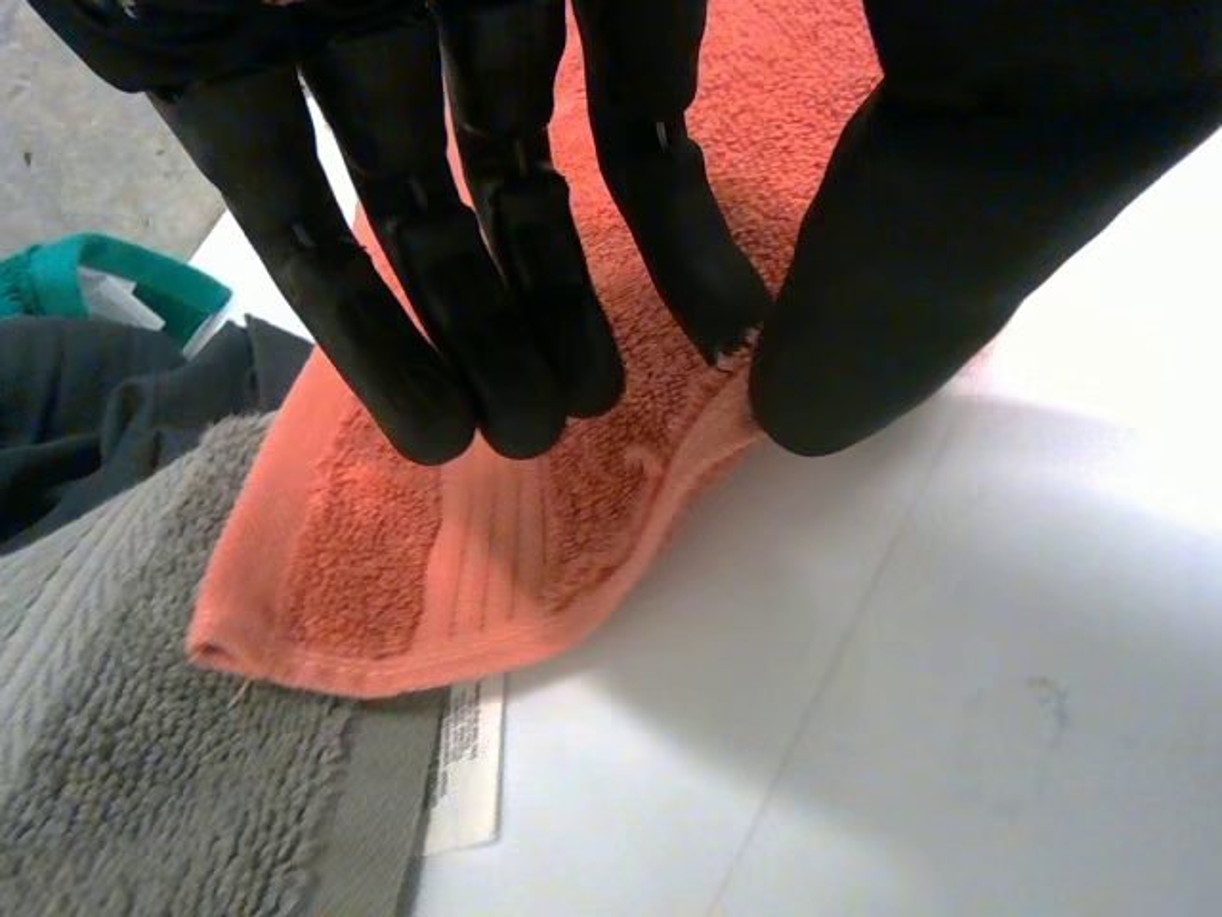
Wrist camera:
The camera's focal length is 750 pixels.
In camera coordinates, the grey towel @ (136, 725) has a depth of 0.13 m.
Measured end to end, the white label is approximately 0.03 m.
